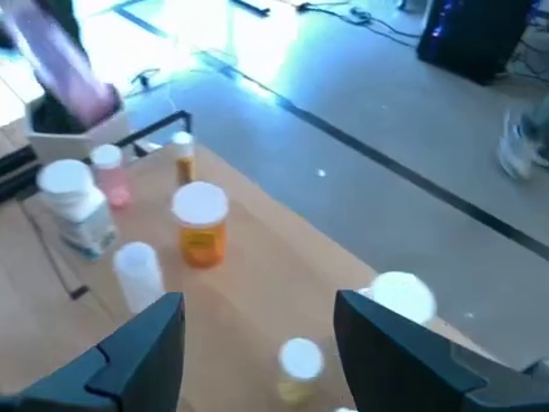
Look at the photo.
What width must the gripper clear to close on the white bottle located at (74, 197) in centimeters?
4.2 cm.
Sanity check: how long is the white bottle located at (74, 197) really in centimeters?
8.7 cm.
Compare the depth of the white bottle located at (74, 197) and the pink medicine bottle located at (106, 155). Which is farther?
The pink medicine bottle.
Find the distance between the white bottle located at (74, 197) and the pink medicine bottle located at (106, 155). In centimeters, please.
6.9 cm.
